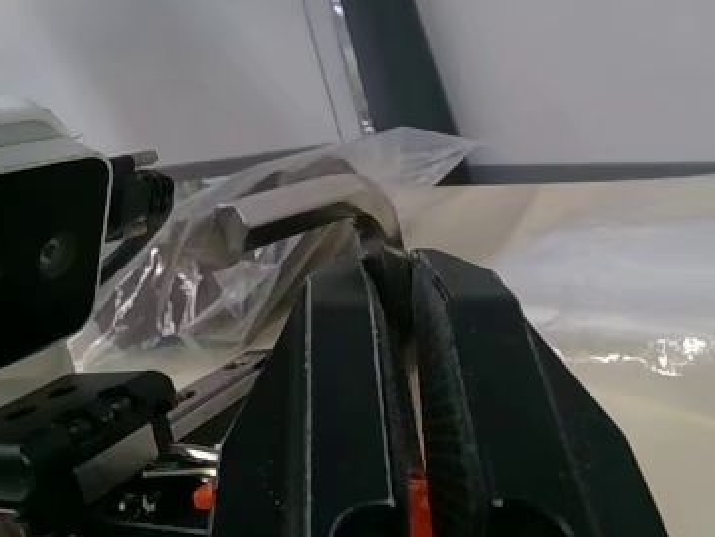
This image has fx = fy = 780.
> Does the surface at <595, 236> or the surface at <545, 211> sit farther from the camera?
1) the surface at <595, 236> 2) the surface at <545, 211>
2)
> Of the surface at <684, 310> and the surface at <369, 274>, which lies nearer to the camera?
1) the surface at <684, 310> 2) the surface at <369, 274>
2)
> how far away is the surface at <282, 175> from the camera in this shot
1) 22.3 inches 2) 39.2 inches 3) 68.8 inches
1)
